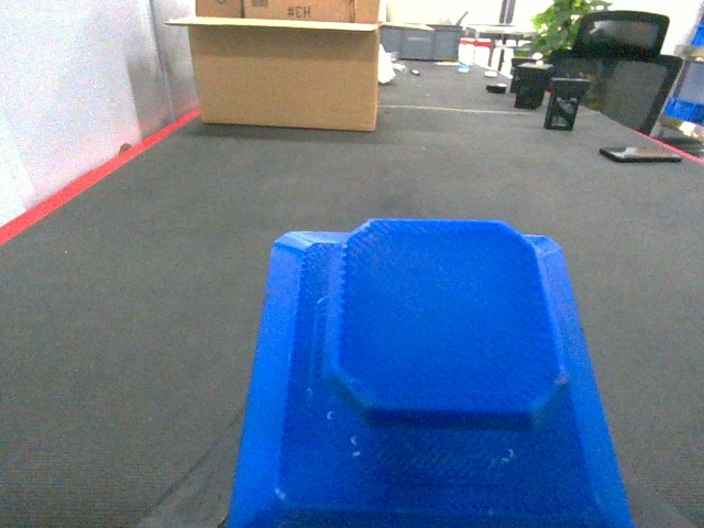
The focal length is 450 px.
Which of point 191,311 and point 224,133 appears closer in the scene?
point 191,311

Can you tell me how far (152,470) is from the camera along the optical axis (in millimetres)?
314

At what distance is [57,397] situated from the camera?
1.202ft

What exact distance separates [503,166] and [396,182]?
0.873ft

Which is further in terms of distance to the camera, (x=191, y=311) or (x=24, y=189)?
(x=24, y=189)

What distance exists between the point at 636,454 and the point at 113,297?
51.8 centimetres

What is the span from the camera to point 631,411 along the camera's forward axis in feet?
1.23

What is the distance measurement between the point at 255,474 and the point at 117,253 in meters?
0.60

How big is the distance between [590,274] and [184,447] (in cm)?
50.3

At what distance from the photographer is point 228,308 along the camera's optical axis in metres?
0.48

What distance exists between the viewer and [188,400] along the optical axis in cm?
36.8

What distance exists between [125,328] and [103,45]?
27.97 inches

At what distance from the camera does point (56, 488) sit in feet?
0.99

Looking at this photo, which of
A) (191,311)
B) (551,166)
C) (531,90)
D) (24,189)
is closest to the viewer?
(191,311)

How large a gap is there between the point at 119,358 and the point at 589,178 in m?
0.89

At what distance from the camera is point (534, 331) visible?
0.06 meters

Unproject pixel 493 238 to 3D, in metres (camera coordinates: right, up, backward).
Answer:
(0.021, 0.006, -0.071)

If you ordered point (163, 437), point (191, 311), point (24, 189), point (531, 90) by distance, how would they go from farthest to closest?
point (531, 90), point (24, 189), point (191, 311), point (163, 437)

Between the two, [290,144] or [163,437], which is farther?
[290,144]

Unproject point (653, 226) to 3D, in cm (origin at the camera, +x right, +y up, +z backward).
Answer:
(47.2, 7.9, -71.3)

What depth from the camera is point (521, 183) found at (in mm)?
866

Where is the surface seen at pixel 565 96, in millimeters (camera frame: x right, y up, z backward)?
(565, 495, -1221)

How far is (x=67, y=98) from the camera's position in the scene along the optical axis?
76.9 centimetres
